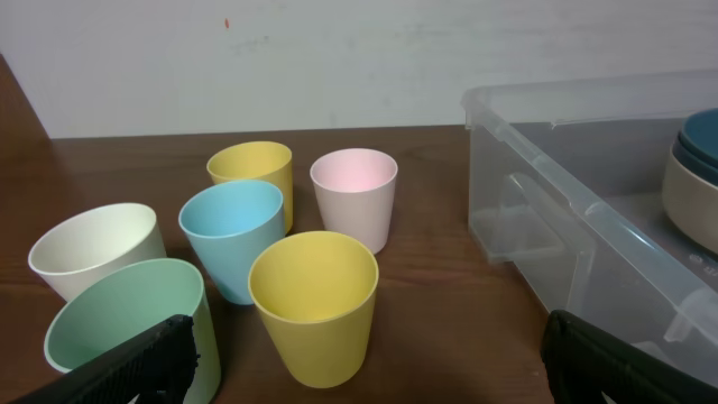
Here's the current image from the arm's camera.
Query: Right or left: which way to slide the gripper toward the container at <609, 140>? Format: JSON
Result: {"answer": "right"}
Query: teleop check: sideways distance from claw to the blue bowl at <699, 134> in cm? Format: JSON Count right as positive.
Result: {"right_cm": 28.6}
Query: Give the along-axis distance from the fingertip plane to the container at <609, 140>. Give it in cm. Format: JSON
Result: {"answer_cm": 27.7}
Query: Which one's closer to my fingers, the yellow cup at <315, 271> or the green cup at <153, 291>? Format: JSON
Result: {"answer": "yellow cup"}
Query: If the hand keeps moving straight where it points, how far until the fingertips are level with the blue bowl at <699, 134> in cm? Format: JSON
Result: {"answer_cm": 22.9}
